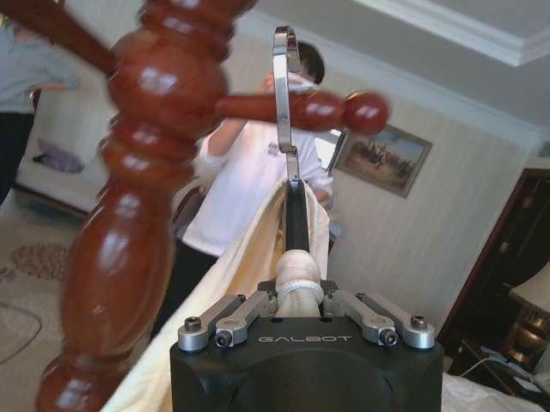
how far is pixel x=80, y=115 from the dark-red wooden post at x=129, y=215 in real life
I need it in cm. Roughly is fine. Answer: Approx. 380 cm
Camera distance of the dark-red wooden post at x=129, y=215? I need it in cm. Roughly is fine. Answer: Approx. 25 cm
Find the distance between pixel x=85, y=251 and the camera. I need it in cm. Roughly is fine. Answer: Approx. 25 cm
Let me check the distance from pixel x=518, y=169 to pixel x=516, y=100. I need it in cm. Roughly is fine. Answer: Approx. 80 cm
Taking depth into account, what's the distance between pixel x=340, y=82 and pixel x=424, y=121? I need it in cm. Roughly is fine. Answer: Approx. 91 cm
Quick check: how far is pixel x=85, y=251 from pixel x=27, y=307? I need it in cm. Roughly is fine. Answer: Approx. 216 cm
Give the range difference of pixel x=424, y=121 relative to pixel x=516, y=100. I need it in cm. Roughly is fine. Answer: Approx. 44 cm
